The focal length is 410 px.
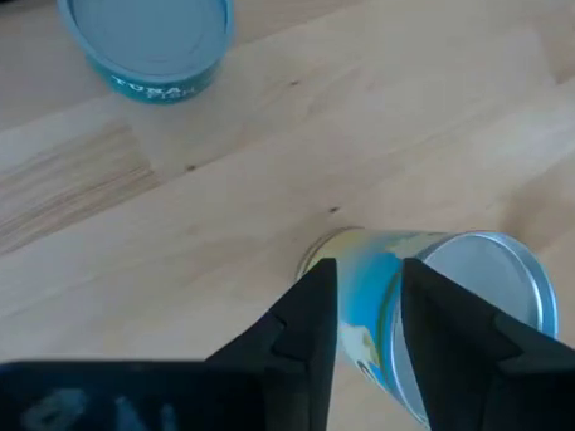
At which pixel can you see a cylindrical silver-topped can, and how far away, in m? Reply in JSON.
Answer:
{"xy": [491, 275], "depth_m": 0.126}

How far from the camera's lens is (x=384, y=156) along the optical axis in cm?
22.7

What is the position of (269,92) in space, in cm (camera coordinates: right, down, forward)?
(-0.8, -6.4, 21.1)

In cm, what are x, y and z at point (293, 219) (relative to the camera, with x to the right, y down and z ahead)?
(0.4, 0.2, 21.2)

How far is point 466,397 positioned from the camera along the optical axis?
6.5 centimetres

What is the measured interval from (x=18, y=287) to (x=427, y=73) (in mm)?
235

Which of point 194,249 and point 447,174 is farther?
point 447,174

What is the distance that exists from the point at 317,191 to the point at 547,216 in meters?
0.166

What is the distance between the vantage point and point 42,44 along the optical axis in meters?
0.185

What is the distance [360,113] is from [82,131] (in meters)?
0.138

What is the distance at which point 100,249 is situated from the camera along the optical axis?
188 mm

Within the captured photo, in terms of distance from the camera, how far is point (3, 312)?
17.7cm

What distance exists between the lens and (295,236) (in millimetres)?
211

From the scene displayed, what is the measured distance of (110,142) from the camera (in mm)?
190

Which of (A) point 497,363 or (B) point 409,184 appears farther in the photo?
(B) point 409,184

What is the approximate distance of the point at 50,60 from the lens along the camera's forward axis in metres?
0.185

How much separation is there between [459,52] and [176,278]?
21.2 cm

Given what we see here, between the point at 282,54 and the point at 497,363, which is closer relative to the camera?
the point at 497,363
